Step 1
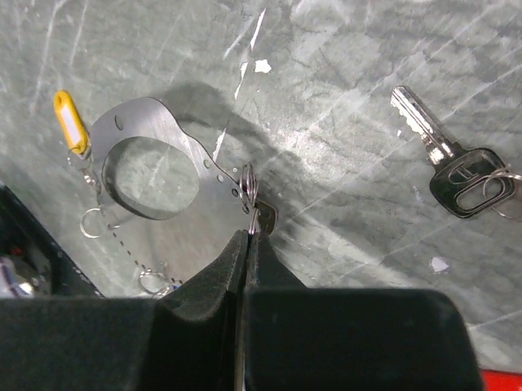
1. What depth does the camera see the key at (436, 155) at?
12.6 cm.
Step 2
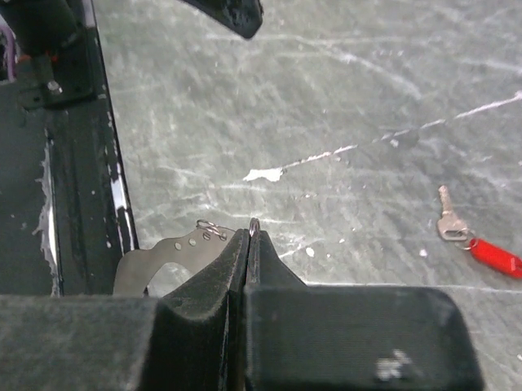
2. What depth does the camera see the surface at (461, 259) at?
29.1 cm.
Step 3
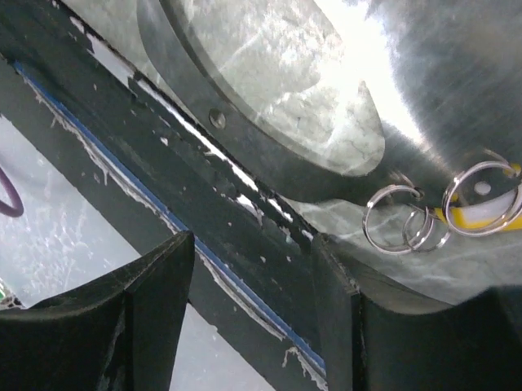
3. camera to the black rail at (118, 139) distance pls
20.3 cm.
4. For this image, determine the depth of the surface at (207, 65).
14.7 cm.
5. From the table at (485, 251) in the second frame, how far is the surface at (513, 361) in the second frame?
8.2 cm.
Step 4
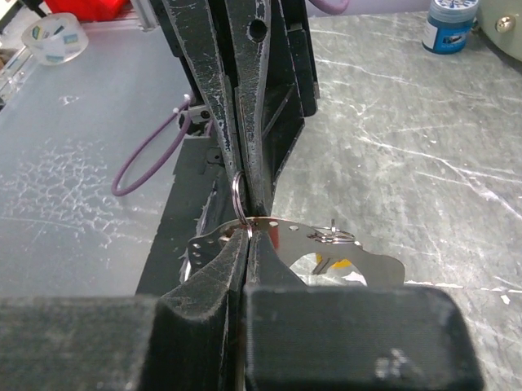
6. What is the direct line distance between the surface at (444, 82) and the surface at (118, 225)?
49.3 cm.
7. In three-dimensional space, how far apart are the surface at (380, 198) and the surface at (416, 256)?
8.0 cm.
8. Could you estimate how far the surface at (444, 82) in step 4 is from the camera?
50.6 cm.
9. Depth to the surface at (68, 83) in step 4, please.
65.0 cm.
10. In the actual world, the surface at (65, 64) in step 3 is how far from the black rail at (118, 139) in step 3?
5.2 cm.
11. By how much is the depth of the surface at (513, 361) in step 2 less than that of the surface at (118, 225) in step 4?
19.1 cm.
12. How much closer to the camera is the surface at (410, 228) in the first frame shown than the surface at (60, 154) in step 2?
19.4 cm.
